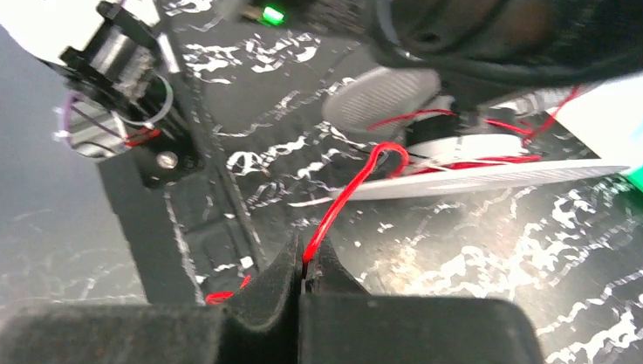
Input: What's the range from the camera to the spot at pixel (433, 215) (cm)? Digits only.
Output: 41.2
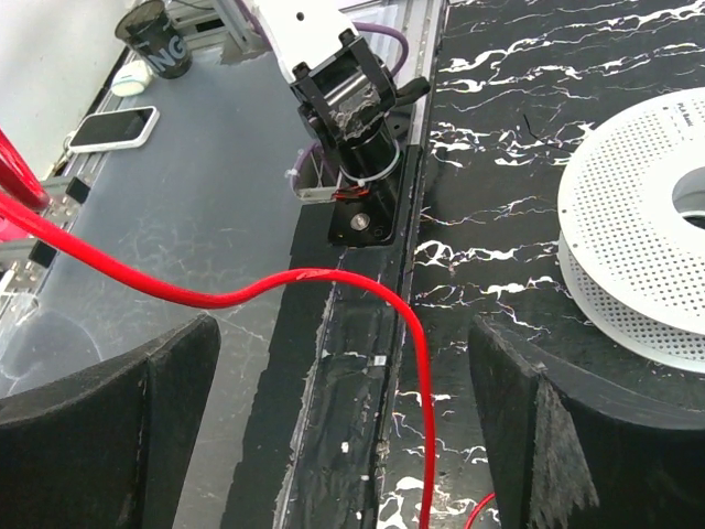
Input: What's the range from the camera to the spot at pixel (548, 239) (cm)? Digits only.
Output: 40.4
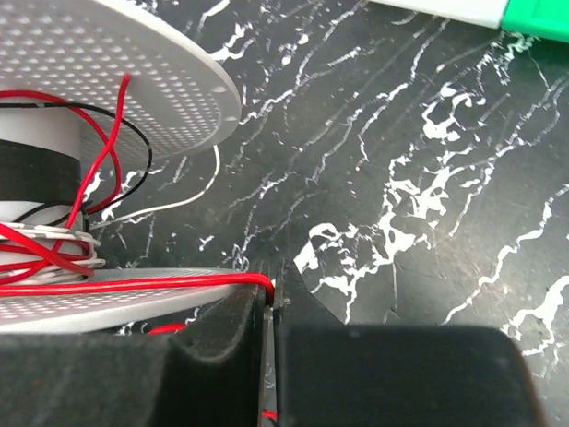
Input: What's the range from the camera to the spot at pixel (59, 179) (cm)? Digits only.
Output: 14.7
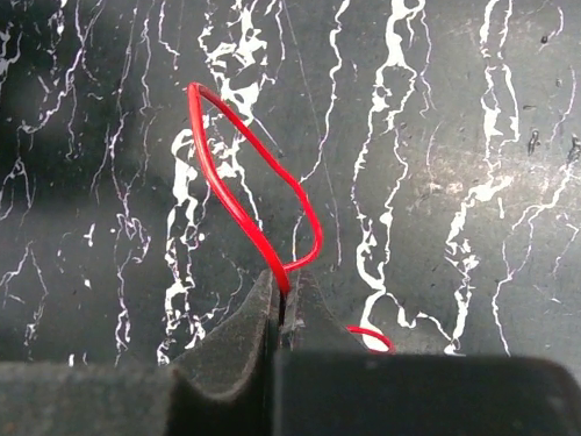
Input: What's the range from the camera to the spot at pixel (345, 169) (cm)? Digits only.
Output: 30.5
